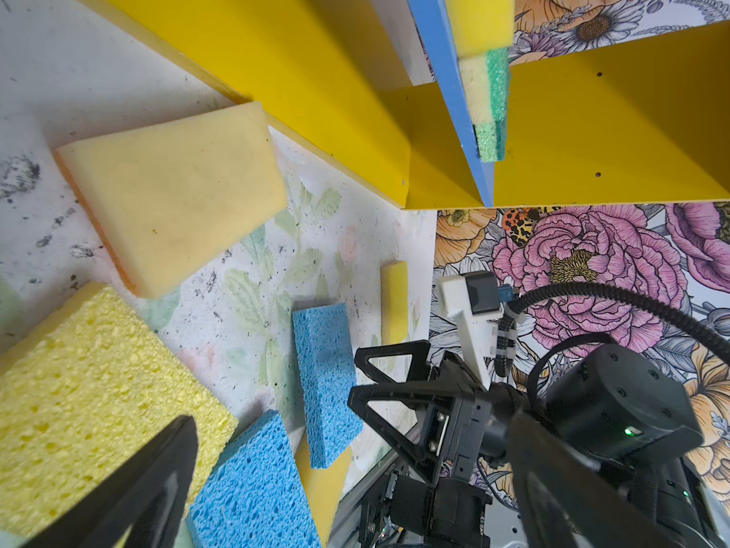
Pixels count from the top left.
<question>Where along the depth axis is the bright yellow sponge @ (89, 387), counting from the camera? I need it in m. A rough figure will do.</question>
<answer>approx. 0.13 m</answer>
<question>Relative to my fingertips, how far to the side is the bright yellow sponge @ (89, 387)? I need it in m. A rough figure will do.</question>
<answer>left: 0.11 m</answer>
